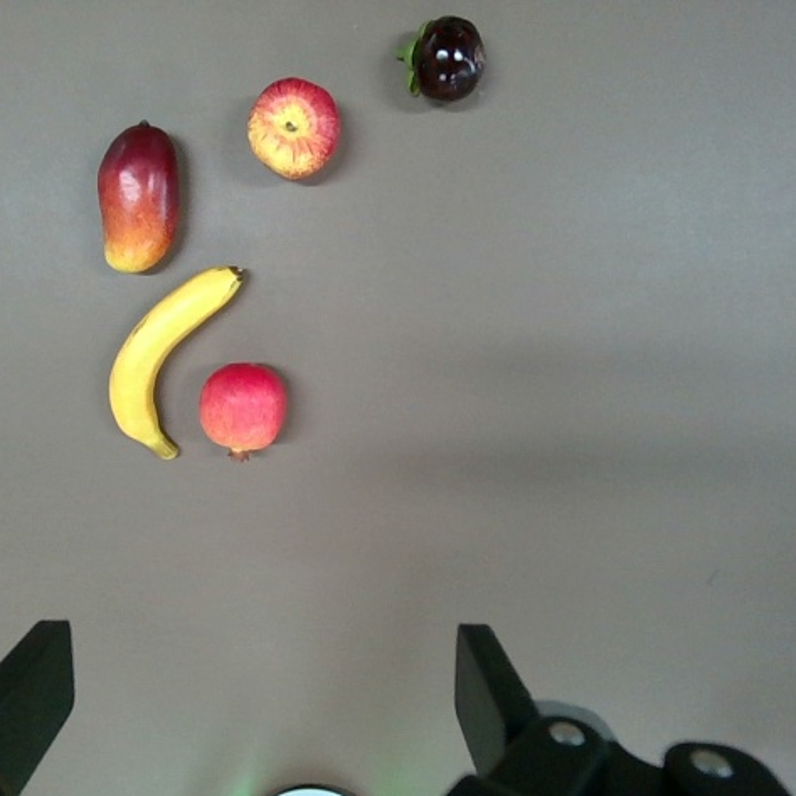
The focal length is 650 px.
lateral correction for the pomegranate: Left: 41 mm
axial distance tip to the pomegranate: 393 mm
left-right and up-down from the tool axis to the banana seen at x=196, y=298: Left: 85 mm and up: 124 mm
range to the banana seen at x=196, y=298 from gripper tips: 444 mm
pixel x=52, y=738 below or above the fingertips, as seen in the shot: Below
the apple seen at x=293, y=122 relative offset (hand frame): Right: 1 mm, up: 257 mm and forward: 369 mm
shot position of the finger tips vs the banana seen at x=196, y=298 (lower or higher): Lower
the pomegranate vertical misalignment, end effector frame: Up: 37 mm
